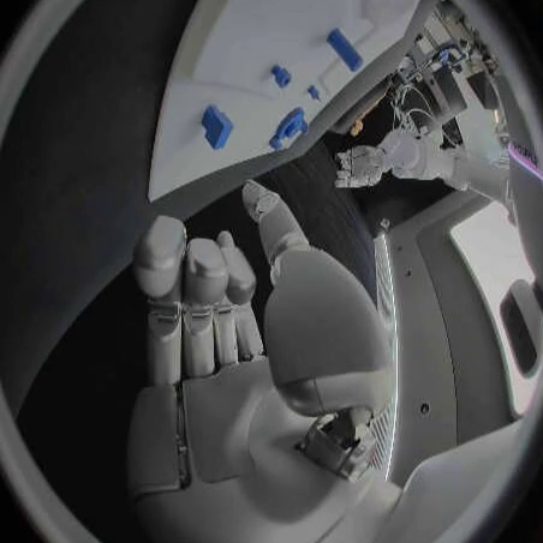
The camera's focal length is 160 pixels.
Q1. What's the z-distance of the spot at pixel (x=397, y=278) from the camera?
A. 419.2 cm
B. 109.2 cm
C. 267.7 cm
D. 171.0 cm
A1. D

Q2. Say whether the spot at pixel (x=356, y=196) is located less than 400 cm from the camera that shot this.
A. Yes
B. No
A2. A

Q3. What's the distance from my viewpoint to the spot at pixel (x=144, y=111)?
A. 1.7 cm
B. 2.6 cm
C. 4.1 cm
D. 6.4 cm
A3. D

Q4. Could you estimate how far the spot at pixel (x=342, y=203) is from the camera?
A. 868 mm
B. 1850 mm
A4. B

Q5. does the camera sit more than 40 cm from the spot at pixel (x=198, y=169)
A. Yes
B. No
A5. B

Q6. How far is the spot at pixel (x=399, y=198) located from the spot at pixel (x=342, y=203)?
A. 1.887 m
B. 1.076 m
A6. B

